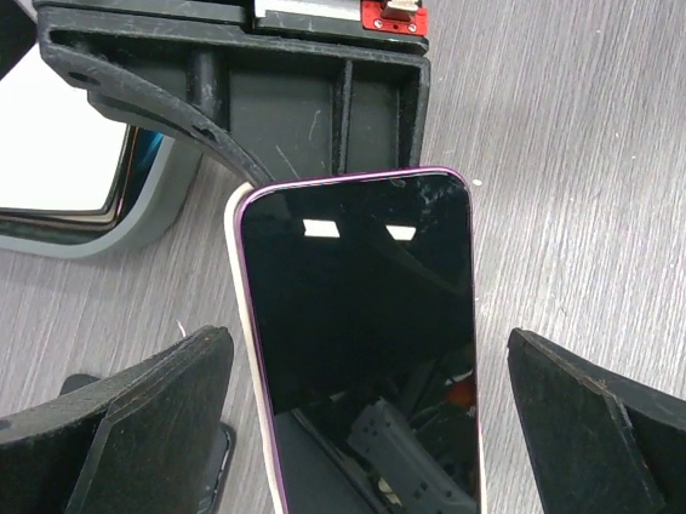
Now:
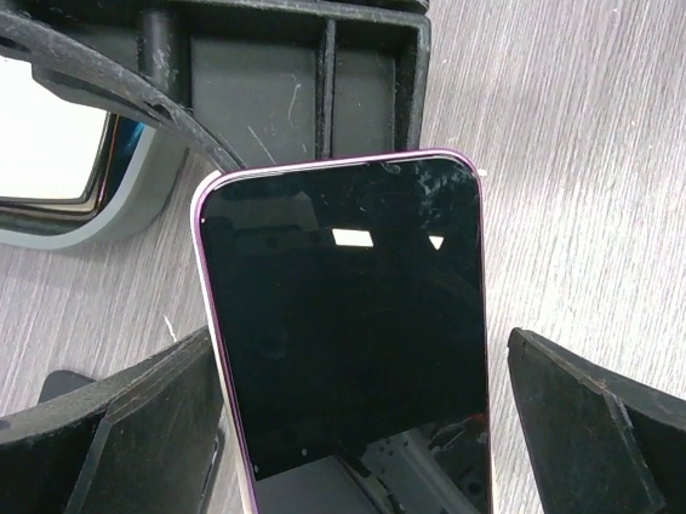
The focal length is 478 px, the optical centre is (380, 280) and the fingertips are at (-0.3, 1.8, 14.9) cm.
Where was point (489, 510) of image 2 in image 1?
[476, 490]
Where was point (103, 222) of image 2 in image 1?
[123, 232]
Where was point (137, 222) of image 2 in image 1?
[152, 232]
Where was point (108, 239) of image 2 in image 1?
[124, 248]
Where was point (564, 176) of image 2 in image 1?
[554, 185]
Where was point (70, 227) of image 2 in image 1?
[89, 237]
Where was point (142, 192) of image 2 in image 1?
[158, 204]
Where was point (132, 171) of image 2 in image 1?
[150, 185]
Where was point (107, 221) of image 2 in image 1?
[126, 231]
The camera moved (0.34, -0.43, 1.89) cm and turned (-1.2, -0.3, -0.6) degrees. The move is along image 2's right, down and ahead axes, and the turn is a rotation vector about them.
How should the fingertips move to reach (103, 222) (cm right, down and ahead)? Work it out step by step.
Same point in image 1: (123, 232)
Lens distortion: small
Without the rotation = (123, 232) rotated by (1.2, 0.3, 0.6) degrees = (126, 219)
Disparity in x = 126 - 103 = 23 px
Pixels from centre = 126 - 380 = -254 px
Depth = (focal length * move right - pixels from centre * move ahead) / disparity = (478 * 0.34 - (-254) * 1.89) / 23 = (162.52 - (-480.06)) / 23 = 642.58 / 23 = 27.9 cm
Right of the camera ≈ -16.3 cm
Down from the camera ≈ -3.4 cm
Offset = (right, down, depth) - fingertips = (-16.3, -3.4, 27.9) - (-0.3, 1.8, 14.9) = (-16.0, -5.2, 13.0) cm
Between the fingers? no
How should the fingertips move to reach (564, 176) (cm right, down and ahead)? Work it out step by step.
Same point in image 1: (554, 185)
Lens distortion: small
Without the rotation = (554, 185) rotated by (1.2, 0.3, 0.6) degrees = (559, 176)
Disparity in x = 559 - 564 = -5 px, too small to triangulate
Estimated depth ≈ 29.7 cm
Right of the camera = (x - centre x) * depth / focal length = (564 - 380) * 29.7 / 478 = 11.4 cm
Down from the camera = (y - centre y) * depth / focal length = (176 - 280) * 29.7 / 478 = -6.5 cm
Offset = (right, down, depth) - fingertips = (11.4, -6.5, 29.7) - (-0.3, 1.8, 14.9) = (11.7, -8.3, 14.8) cm
Between the fingers? no
